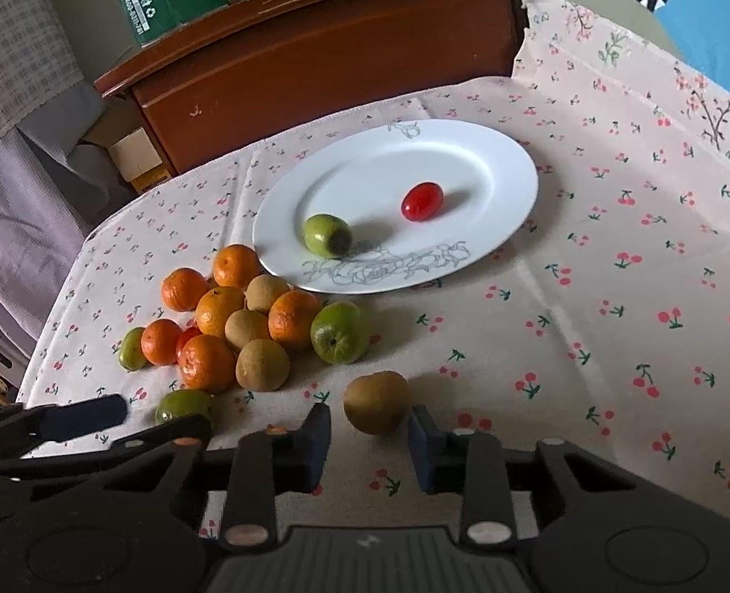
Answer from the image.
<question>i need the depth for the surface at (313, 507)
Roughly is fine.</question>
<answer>156 millimeters</answer>
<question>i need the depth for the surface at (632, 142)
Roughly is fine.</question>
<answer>254 millimeters</answer>
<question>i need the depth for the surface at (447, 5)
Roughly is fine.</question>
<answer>343 millimeters</answer>
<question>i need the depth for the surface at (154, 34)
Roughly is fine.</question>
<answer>325 millimeters</answer>
